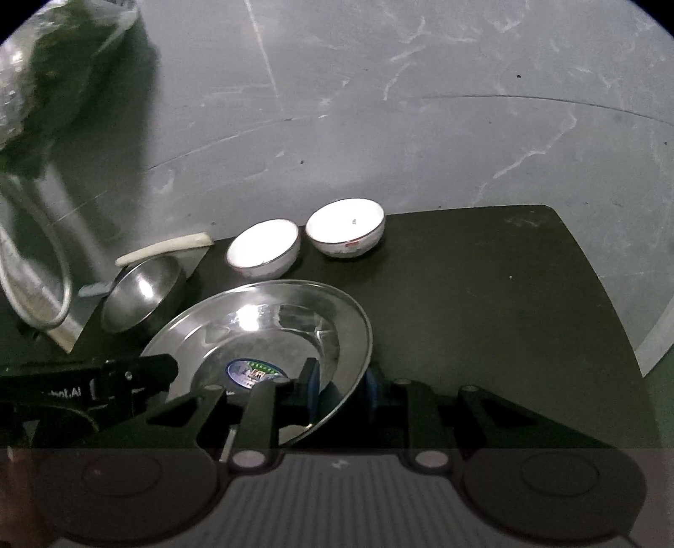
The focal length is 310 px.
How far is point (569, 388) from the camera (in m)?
0.160
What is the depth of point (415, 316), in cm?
24.0
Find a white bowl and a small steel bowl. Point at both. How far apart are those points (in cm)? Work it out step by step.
White bowl: pixel (345, 229), depth ≈ 31.3 cm
Small steel bowl: pixel (146, 297), depth ≈ 32.3 cm
Offset in the image plane ≈ 24.7 cm
Depth offset = 32.3 − 31.3 = 1.0 cm
Distance = √(offset in the image plane² + depth offset²) = √(24.7² + 1.0²) = 24.7 cm
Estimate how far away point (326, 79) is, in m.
0.255
